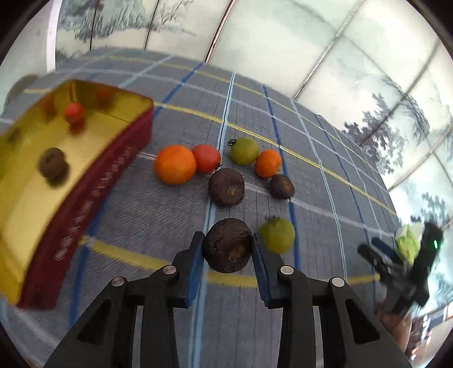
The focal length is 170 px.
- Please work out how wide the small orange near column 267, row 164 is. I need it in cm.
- roughly 3 cm
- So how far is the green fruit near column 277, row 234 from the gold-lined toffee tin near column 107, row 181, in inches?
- roughly 6 in
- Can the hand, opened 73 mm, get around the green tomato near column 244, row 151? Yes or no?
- yes
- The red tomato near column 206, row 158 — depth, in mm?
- roughly 168 mm
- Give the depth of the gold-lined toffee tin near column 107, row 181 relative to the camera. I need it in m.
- roughly 0.13 m
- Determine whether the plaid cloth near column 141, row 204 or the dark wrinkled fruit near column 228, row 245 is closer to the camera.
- the dark wrinkled fruit
